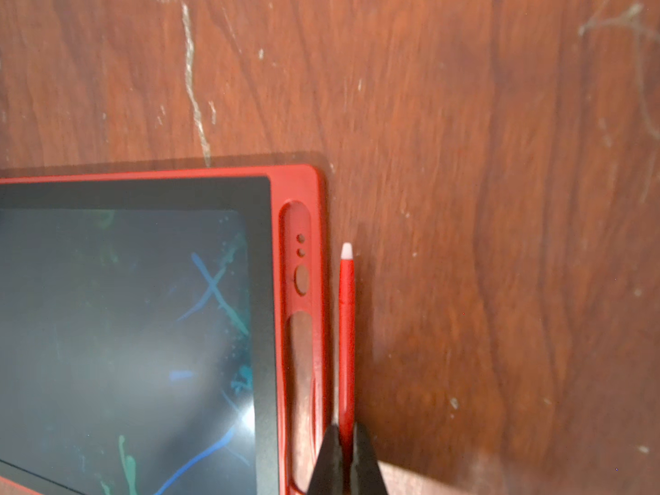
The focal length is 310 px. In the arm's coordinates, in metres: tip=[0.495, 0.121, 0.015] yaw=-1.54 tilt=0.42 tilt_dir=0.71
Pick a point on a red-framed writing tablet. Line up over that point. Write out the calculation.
Red-framed writing tablet: at (101, 331)
Going straight down, the gripper lands at: (352, 446)
Gap right in the picture ≈ -0.101 m
Gap up in the picture ≈ 0.025 m
Picture right, in the arm's axes = (cos(yaw), sin(yaw)) = (cos(-1.54), sin(-1.54)) = (0.031, -1.000)
Picture up, in the arm's axes = (-sin(yaw), cos(yaw)) = (1.000, 0.031)
Move = gap right × picture right + gap up × picture up = -0.101 × (0.031, -1.000) + 0.025 × (1.000, 0.031) = (0.022, 0.102) m
New position = tip + move = (0.495, 0.121) + (0.022, 0.102) = (0.517, 0.223) m
Distance to move = √(0.022² + 0.102²) = 0.104 m
Lined up before moving (within 0.02 m)? 0.104 ≥ 0.02, so no
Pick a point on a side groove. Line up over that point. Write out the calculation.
Side groove: at (301, 379)
Going straight down, the gripper lands at: (352, 446)
Gap right in the picture ≈ -0.016 m
Gap up in the picture ≈ 0.019 m
Picture right, in the arm's axes = (cos(yaw), sin(yaw)) = (cos(-1.54), sin(-1.54)) = (0.031, -1.000)
Picture up, in the arm's axes = (-sin(yaw), cos(yaw)) = (1.000, 0.031)
Move = gap right × picture right + gap up × picture up = -0.016 × (0.031, -1.000) + 0.019 × (1.000, 0.031) = (0.019, 0.017) m
New position = tip + move = (0.495, 0.121) + (0.019, 0.017) = (0.514, 0.138) m
Distance to move = √(0.019² + 0.017²) = 0.025 m
Lined up before moving (within 0.02 m)? 0.025 ≥ 0.02, so no
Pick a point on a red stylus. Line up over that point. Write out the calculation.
Red stylus: at (346, 341)
Going straight down, the gripper lands at: (352, 446)
Gap right in the picture ≈ 0.000 m
Gap up in the picture ≈ 0.033 m
Picture right, in the arm's axes = (cos(yaw), sin(yaw)) = (cos(-1.54), sin(-1.54)) = (0.031, -1.000)
Picture up, in the arm's axes = (-sin(yaw), cos(yaw)) = (1.000, 0.031)
Move = gap right × picture right + gap up × picture up = 0.000 × (0.031, -1.000) + 0.033 × (1.000, 0.031) = (0.033, 0.001) m
New position = tip + move = (0.495, 0.121) + (0.033, 0.001) = (0.528, 0.122) m
Distance to move = √(0.033² + 0.001²) = 0.033 m
Lined up before moving (within 0.02 m)? 0.033 ≥ 0.02, so no
